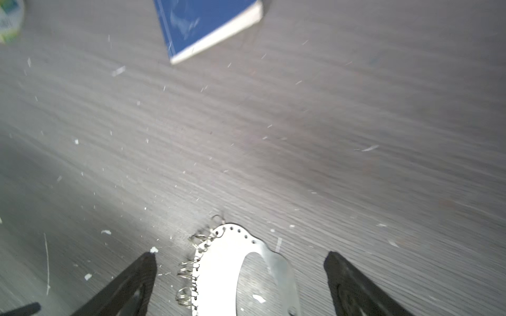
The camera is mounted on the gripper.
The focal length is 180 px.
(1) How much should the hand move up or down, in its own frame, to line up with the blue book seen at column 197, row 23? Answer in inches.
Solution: up: 5.2 in
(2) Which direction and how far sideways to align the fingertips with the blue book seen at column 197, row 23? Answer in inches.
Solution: left: 2.1 in
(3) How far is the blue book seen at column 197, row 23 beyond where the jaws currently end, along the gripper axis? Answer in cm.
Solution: around 21.4 cm
